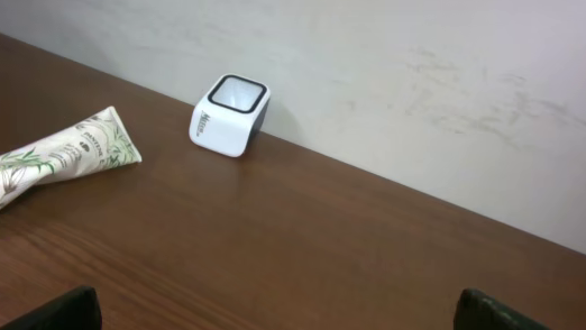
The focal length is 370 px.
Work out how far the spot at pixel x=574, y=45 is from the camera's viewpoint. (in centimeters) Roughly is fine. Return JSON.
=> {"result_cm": 49}
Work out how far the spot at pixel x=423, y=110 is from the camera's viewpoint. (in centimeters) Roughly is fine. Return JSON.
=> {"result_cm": 58}
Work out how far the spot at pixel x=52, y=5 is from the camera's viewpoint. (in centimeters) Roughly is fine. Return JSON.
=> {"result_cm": 69}
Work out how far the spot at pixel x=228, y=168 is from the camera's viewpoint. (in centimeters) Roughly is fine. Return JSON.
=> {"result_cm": 51}
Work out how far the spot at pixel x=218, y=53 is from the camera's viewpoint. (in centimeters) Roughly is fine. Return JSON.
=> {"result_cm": 64}
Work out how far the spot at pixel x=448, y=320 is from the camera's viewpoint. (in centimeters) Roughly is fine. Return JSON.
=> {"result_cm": 37}
